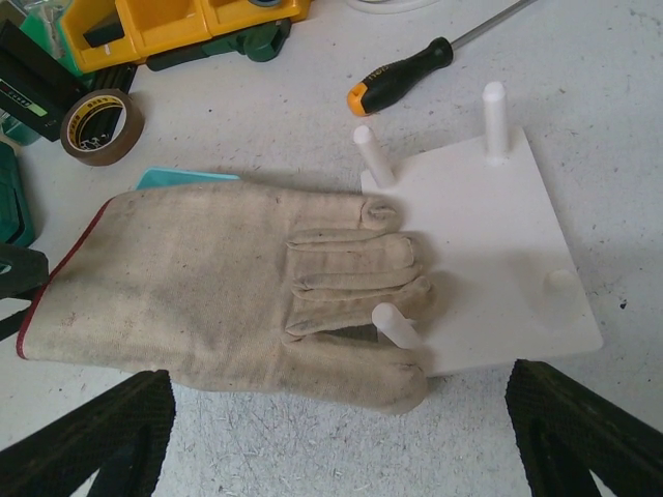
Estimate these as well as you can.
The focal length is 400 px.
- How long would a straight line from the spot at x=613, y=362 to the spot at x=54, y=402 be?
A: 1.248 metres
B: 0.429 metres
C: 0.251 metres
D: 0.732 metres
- B: 0.429 metres
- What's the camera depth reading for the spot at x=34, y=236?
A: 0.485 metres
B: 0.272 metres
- A: 0.485 metres
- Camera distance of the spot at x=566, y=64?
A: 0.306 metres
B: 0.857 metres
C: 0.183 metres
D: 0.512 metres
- A: 0.306 metres
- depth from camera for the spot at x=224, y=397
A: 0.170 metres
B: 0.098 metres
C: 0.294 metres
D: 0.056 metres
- C: 0.294 metres
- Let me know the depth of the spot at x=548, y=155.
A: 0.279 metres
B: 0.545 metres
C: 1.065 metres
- A: 0.279 metres
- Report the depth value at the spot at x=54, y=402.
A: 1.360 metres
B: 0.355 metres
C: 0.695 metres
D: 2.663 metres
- B: 0.355 metres
